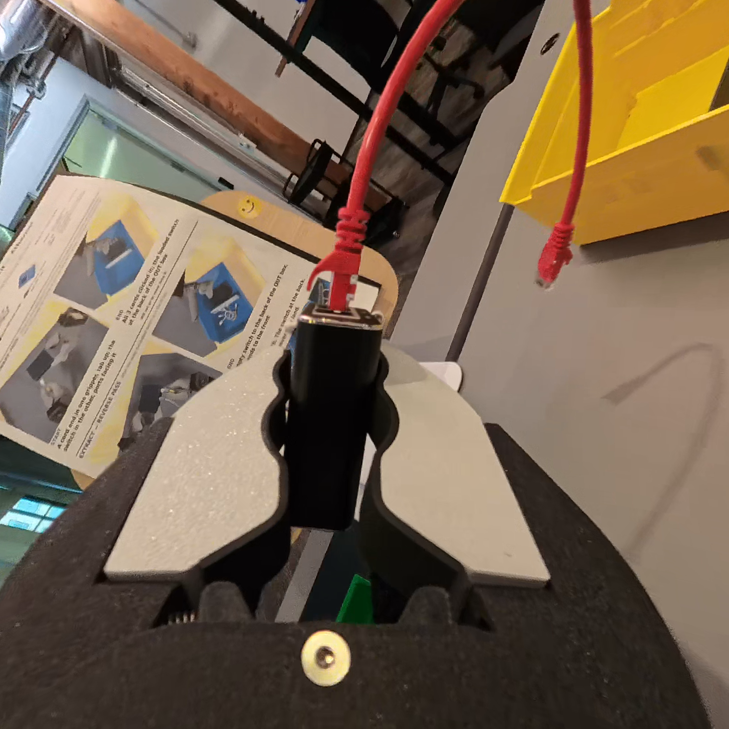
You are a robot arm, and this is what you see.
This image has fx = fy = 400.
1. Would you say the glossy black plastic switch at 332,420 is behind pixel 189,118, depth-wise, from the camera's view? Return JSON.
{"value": false}
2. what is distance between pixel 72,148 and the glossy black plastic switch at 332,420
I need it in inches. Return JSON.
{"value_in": 190.3}
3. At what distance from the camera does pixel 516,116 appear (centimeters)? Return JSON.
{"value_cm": 66.1}
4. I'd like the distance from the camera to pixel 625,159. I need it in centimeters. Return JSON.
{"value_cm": 30.7}
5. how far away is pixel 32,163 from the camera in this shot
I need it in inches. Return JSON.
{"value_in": 122.9}
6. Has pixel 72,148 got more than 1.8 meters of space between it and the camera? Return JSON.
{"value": true}
